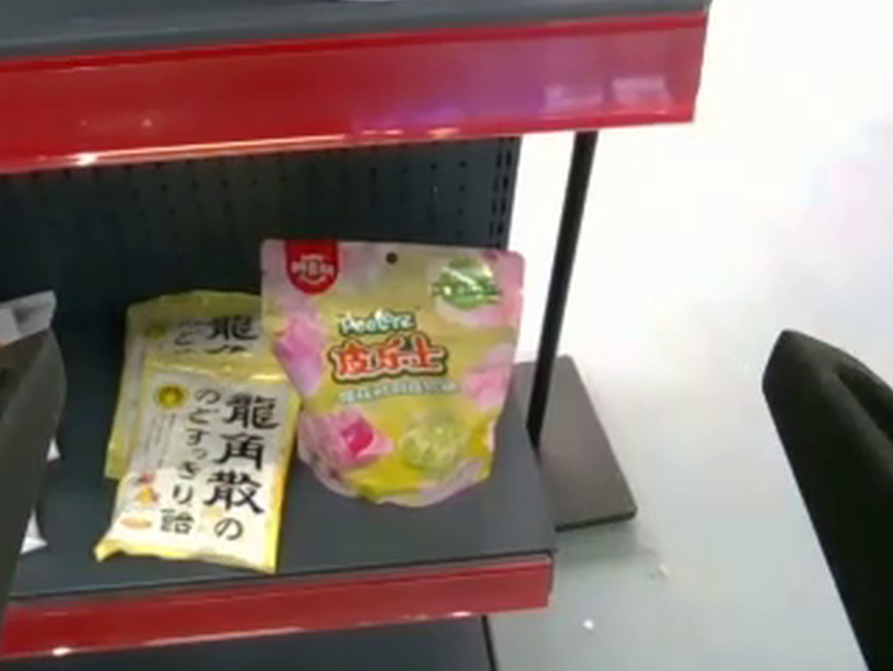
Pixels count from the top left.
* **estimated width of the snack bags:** 0.118 meters
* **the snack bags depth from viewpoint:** 0.715 meters
